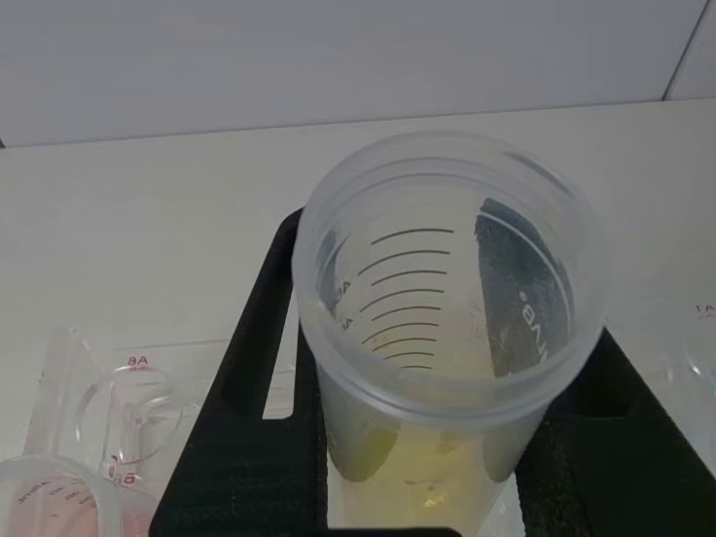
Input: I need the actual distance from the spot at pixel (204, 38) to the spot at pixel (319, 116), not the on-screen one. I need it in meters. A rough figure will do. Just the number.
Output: 0.08
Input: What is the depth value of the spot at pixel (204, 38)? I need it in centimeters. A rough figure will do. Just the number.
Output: 32
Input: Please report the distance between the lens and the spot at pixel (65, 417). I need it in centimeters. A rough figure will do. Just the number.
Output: 26
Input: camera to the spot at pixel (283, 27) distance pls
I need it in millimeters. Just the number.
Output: 318
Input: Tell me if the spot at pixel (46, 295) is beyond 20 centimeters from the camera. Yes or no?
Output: yes
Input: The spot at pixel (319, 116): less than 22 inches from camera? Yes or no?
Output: yes
